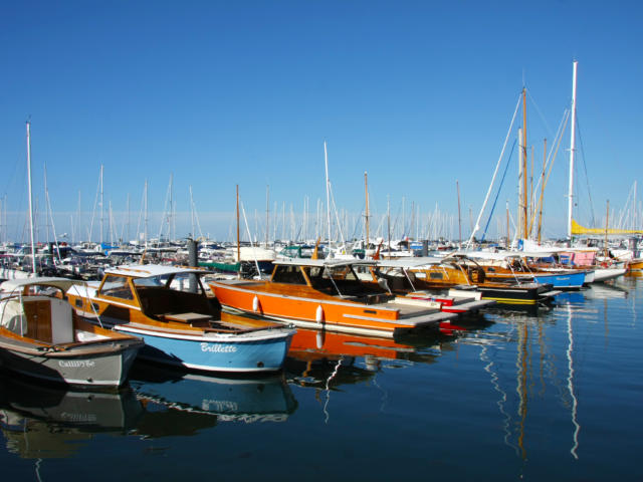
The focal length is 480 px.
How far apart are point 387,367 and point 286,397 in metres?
3.11

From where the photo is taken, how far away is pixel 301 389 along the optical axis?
9.89m

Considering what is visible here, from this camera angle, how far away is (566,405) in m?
8.81

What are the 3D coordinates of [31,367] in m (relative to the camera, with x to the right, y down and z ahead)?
(-5.88, 2.56, 9.83)

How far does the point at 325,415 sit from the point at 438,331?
8.62 metres

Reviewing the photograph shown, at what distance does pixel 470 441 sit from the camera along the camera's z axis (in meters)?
7.27

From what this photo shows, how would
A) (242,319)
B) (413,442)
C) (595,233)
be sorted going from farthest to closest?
(595,233), (242,319), (413,442)

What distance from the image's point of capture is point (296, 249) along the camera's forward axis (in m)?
52.3

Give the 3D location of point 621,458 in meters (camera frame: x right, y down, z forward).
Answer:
(4.18, 3.03, 6.76)

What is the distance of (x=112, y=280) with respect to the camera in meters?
13.1

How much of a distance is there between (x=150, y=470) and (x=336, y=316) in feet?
30.1

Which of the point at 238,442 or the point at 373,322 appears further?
the point at 373,322

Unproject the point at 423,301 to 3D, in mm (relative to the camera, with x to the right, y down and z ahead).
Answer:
(3585, 2137, 17031)

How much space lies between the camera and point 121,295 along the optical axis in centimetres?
1262

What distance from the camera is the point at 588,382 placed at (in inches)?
406

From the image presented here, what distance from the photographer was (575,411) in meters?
8.52

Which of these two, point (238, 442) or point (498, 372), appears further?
point (498, 372)

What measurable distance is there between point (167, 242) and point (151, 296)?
42.9m

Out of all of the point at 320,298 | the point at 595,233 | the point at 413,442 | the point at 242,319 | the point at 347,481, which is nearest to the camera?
the point at 347,481

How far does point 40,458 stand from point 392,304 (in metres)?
11.9

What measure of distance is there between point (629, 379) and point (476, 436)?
5.33 m

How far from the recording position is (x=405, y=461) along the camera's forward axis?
666 cm

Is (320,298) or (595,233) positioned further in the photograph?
(595,233)
